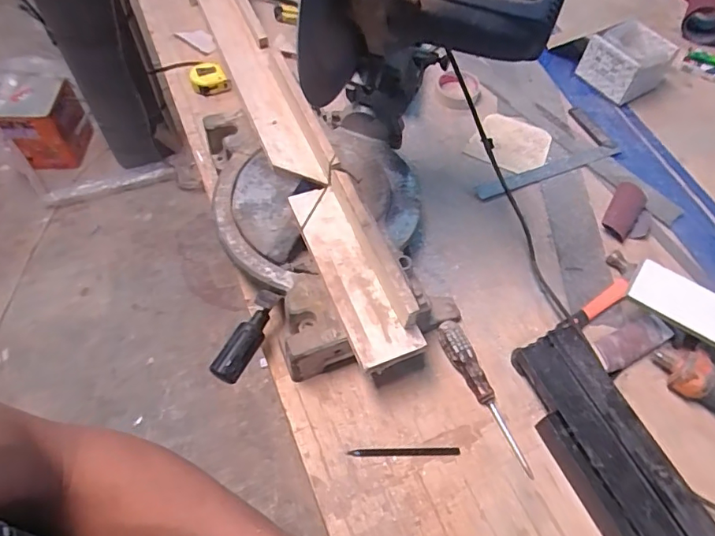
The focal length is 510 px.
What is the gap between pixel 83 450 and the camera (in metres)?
0.34

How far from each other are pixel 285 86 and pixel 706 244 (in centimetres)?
72.3

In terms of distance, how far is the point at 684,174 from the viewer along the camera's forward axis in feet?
2.91

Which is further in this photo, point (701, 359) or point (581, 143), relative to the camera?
point (581, 143)

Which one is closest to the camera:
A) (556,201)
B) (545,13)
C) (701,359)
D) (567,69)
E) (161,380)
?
(545,13)

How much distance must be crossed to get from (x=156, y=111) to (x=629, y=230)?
1.44 m

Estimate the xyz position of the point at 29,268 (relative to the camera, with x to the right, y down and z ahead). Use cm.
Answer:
(-105.6, 0.2, 163.8)

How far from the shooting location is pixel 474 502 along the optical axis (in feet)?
1.98

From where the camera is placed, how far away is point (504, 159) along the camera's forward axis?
873 millimetres

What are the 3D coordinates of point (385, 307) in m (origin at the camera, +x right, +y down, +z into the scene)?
(0.035, 0.050, 0.630)

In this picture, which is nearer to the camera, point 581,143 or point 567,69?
point 581,143

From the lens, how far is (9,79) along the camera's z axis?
1658 mm

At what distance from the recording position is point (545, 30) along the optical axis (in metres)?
0.48

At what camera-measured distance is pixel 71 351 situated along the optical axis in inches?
58.95

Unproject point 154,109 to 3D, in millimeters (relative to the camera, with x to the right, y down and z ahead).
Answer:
(-652, -511, 1638)

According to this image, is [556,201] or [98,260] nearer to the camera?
[556,201]

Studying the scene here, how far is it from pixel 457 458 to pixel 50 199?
64.75 inches

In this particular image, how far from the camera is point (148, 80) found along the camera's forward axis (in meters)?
1.54

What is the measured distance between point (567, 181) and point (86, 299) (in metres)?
1.39

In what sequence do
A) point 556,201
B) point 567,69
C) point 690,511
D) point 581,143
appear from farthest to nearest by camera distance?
point 567,69 > point 581,143 > point 556,201 > point 690,511

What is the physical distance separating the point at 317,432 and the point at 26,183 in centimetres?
165.0

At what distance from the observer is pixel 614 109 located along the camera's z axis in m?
0.96

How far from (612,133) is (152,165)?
1.44 metres
